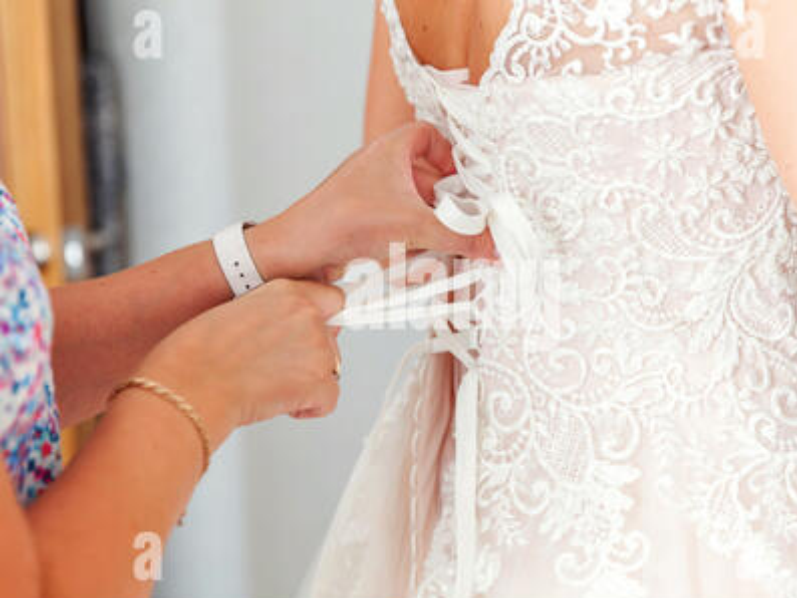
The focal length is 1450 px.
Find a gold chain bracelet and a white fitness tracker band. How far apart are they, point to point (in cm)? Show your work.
Gold chain bracelet: pixel (175, 404), depth ≈ 88.9 cm
White fitness tracker band: pixel (237, 259), depth ≈ 111.0 cm
Gap in the image plane ≈ 9.8 cm
Depth gap = 111.0 − 88.9 = 22.1 cm
Straight-line distance = √(gap in the image plane² + depth gap²) = √(9.8² + 22.1²) = 24.2 cm
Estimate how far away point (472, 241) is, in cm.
108.6
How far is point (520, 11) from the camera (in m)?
1.006
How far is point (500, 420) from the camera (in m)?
1.072
